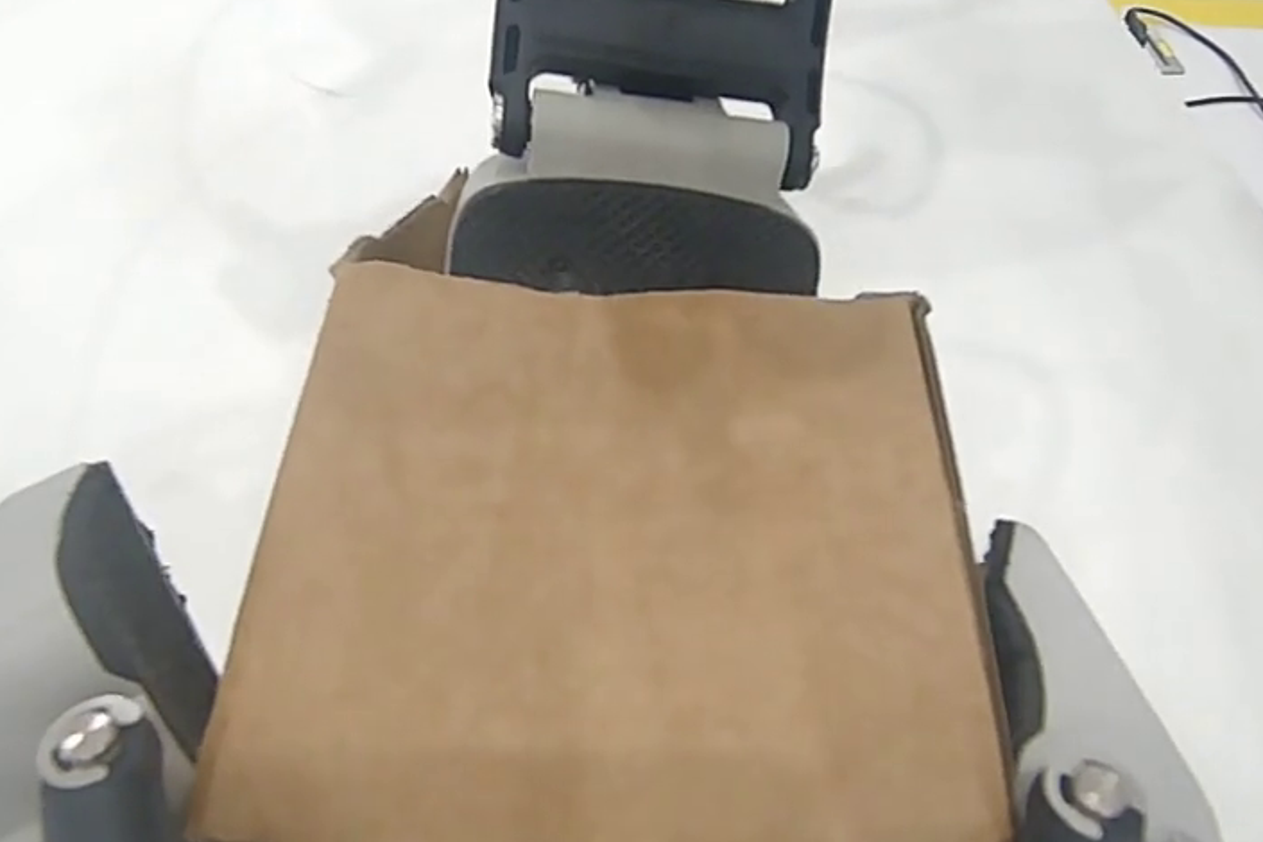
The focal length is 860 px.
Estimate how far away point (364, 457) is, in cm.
10.3
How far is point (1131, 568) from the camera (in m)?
0.194
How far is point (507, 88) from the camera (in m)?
0.124
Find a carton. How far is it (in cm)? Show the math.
Location: (615, 567)
Edge pixels: (246, 593), (985, 637)
Size in the image = √((985 - 246)² + (637 - 593)²) = 740 px
Physical size ≈ 8.0 cm
Distance = focal length · physical size / size in the image = 860 · 8.0 / 740 = 9.3 cm
